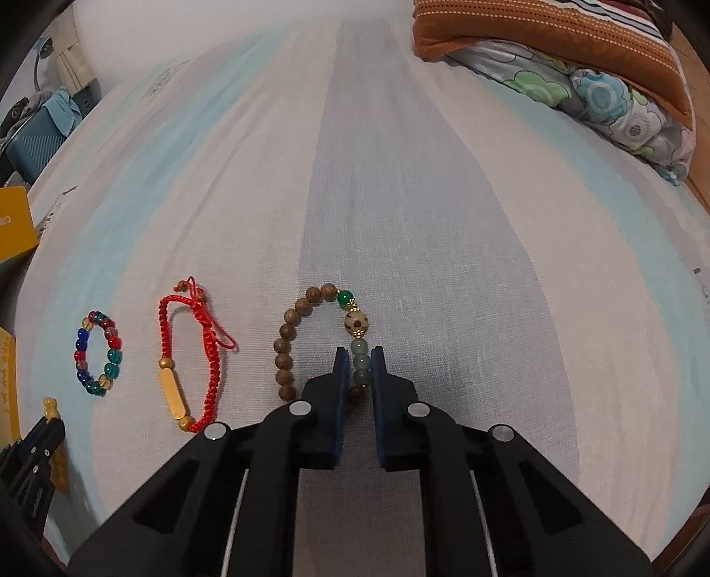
Please tell me whether the spot at (536, 267) or the spot at (267, 174) is farther from the camera.
spot at (267, 174)
Estimate the distance between the camera and the spot at (208, 333). Answer in inches. Just the number.
4.5
Depth estimate for the spot at (427, 188), please. Answer in inches. Just the number.
7.6
What's the distance to the spot at (438, 160) from the camera position? Answer in inches. Just the number.
8.4
Roughly how far is the spot at (208, 333) from the spot at (438, 160) in the actual scene? Answer in inches. Just the number.
8.6
